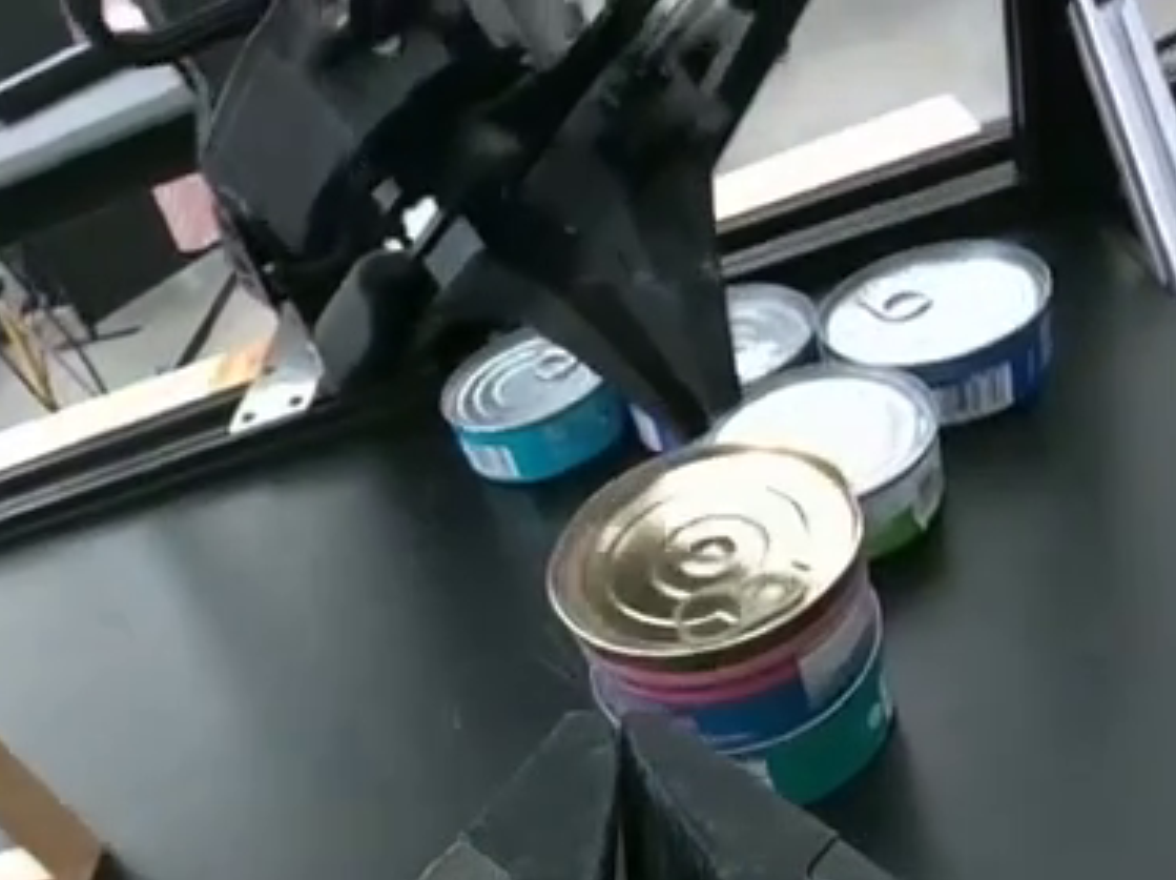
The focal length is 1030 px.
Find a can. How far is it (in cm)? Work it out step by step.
Position in the image: (937, 313)
Endpoints: (824, 332), (1048, 332)
Span in the image = 1048 - 824 = 224 px
Actual span: about 8.0 cm
Distance = focal length * actual span / span in the image = 1030 * 8.0 / 224 = 36.8 cm
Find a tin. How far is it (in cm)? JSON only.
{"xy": [846, 417], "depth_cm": 35.8}
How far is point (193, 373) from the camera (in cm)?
69.3
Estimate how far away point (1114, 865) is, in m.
0.24
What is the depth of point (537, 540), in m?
0.43
